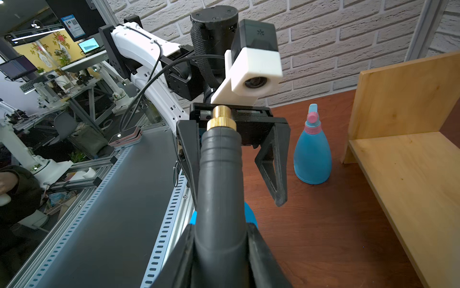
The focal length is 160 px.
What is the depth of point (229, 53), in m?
0.161
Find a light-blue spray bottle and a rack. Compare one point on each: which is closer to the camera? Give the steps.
Light-blue spray bottle: pixel (312, 159), depth ≈ 36.1 cm
Rack: pixel (411, 174), depth ≈ 28.4 cm
Compare the depths: 28.4 < 36.1
Closer to the camera: rack
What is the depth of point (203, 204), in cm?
8.7
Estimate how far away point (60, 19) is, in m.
0.698
